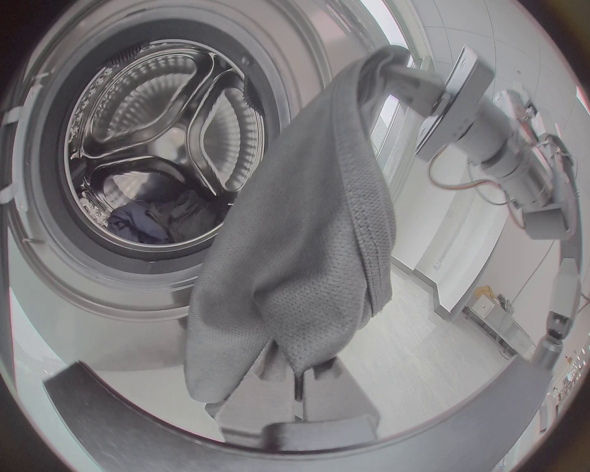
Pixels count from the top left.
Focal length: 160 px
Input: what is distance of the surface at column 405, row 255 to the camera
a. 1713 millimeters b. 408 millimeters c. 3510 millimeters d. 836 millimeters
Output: a
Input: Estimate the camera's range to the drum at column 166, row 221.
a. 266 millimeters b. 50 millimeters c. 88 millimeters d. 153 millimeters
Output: a
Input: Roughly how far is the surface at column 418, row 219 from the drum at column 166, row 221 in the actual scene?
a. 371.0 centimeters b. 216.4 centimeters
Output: b
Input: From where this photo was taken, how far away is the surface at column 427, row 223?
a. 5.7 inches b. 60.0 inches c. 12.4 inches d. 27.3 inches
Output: b
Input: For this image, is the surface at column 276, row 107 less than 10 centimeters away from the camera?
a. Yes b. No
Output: b
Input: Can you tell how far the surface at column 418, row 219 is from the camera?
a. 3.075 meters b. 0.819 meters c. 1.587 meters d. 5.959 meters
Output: c
